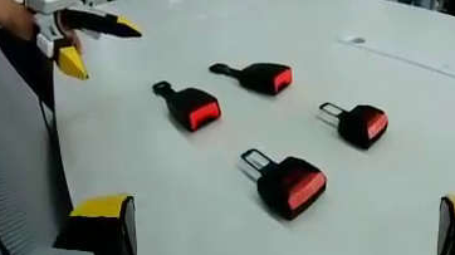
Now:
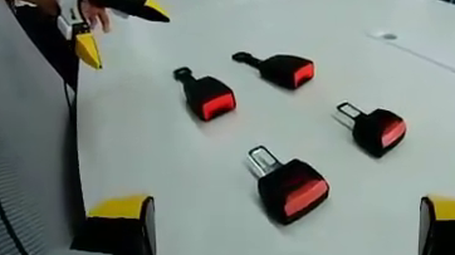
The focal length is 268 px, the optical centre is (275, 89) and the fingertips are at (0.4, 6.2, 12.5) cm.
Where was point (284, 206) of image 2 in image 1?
[288, 201]
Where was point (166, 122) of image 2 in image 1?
[151, 134]
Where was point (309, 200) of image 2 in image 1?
[310, 193]
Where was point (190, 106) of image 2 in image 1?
[175, 117]
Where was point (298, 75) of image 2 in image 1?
[278, 81]
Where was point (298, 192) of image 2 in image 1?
[299, 187]
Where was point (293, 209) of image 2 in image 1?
[296, 202]
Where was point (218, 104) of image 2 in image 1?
[203, 114]
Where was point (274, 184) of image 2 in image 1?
[273, 182]
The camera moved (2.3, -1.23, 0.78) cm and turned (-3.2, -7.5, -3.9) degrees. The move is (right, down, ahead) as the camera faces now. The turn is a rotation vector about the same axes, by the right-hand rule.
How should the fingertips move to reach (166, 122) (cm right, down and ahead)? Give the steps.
Match in image 1: (151, 134)
Lens distortion: too large to triangulate
Estimated depth ≈ 32.2 cm
Right of the camera ≈ -14.0 cm
Down from the camera ≈ 4.3 cm
From the fingertips = (right, down, depth) − fingertips = (-14.0, 4.3, 32.2) − (0.4, 6.2, 12.5) = (-14.4, -1.9, 19.7) cm
Between the fingers? no
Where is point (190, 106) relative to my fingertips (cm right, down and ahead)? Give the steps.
Match in image 1: (175, 117)
Lens distortion: too large to triangulate
Estimated depth ≈ 33.4 cm
Right of the camera ≈ -11.1 cm
Down from the camera ≈ 2.2 cm
From the fingertips = (right, down, depth) − fingertips = (-11.1, 2.2, 33.4) − (0.4, 6.2, 12.5) = (-11.5, -4.0, 20.9) cm
Between the fingers? no
